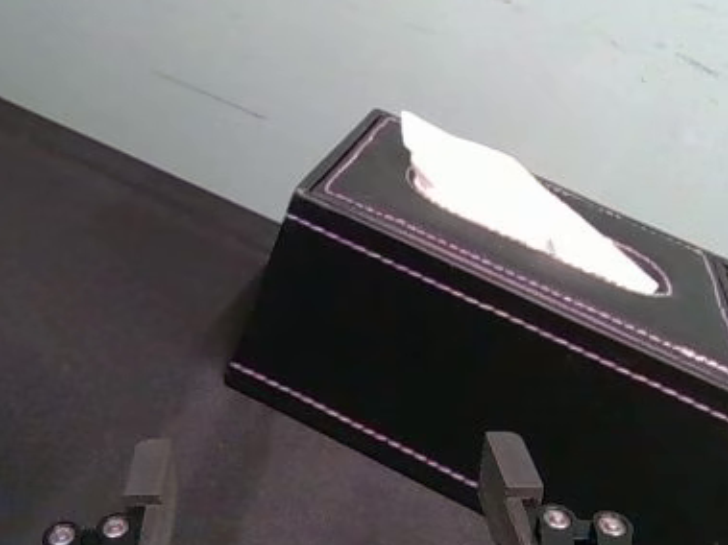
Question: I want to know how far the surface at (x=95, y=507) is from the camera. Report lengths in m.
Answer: Roughly 0.242 metres

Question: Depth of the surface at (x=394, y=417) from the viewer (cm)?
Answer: Roughly 29.9 centimetres

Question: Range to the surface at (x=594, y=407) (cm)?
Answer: Roughly 27.4 centimetres

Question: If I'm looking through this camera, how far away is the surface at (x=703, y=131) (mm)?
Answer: Roughly 605 millimetres

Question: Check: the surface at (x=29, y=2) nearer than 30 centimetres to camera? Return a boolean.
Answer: False

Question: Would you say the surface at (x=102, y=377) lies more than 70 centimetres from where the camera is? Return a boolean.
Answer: False

